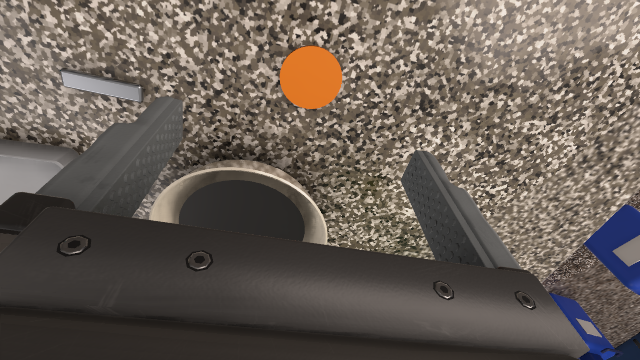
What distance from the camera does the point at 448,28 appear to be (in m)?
0.282

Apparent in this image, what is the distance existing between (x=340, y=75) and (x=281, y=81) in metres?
0.057

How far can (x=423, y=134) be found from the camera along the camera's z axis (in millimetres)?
344

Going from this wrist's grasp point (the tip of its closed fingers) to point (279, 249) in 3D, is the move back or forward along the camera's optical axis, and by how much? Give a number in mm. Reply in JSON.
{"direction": "back", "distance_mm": 87}

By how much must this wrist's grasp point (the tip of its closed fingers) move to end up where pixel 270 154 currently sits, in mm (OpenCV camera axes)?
(-47, -11, 198)

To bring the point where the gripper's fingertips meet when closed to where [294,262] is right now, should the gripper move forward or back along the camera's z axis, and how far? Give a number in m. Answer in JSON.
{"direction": "back", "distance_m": 0.089}

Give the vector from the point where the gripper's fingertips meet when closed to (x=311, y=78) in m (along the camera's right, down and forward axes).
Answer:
(0.000, -0.080, 0.147)

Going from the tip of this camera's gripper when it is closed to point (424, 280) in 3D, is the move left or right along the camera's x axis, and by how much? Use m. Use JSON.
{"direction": "right", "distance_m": 0.031}

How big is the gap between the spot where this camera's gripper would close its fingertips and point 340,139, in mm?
195

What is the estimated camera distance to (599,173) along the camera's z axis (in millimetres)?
388

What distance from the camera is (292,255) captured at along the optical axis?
6.4cm

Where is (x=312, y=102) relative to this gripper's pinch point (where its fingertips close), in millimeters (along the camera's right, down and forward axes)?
(1, -60, 161)

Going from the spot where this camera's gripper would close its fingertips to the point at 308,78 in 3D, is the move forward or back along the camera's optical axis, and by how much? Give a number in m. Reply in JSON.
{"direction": "forward", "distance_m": 0.147}

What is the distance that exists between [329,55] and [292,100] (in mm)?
56

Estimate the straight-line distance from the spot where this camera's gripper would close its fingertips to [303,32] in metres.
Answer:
0.171

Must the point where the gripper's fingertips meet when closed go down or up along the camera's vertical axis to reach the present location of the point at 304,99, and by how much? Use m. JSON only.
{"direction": "up", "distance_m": 0.063}

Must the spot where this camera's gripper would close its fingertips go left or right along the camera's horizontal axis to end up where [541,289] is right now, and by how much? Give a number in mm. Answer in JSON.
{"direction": "right", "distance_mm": 62}

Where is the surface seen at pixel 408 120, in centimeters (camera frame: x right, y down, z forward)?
(9.5, -6.4, 33.3)

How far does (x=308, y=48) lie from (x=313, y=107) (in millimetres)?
57

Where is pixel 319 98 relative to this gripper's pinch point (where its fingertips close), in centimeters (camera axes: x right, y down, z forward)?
(0.8, -6.4, 15.9)
